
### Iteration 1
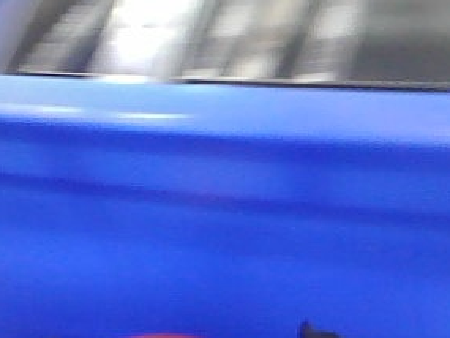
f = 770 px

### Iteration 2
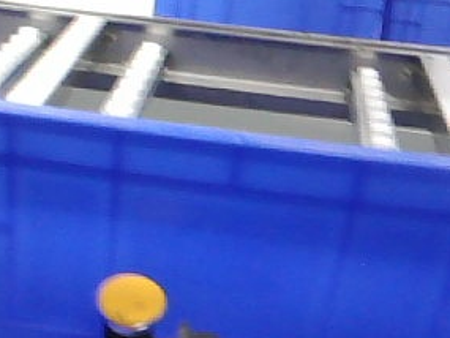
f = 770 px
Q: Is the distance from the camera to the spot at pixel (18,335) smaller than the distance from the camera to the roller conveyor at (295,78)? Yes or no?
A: Yes
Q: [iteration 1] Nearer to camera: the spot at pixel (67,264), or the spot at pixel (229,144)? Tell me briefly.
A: Going with the spot at pixel (229,144).
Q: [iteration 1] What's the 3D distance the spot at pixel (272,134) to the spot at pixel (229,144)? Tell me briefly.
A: Around 0.5 in, point to point.
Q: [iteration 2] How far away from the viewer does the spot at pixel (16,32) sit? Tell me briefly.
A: The depth is 38.9 in.
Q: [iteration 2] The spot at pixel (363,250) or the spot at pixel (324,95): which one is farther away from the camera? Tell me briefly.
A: The spot at pixel (324,95) is the farther one.
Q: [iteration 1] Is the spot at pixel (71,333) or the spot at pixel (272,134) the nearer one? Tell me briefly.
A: The spot at pixel (272,134) is in front.
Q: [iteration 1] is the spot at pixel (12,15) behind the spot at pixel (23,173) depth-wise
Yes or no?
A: Yes
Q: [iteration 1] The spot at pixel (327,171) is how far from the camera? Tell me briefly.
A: The camera is 7.3 in from the spot at pixel (327,171).
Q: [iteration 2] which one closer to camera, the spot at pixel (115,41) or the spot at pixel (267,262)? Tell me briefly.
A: That would be the spot at pixel (267,262).
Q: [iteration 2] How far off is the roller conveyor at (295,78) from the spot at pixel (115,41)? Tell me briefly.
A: roughly 9.7 in
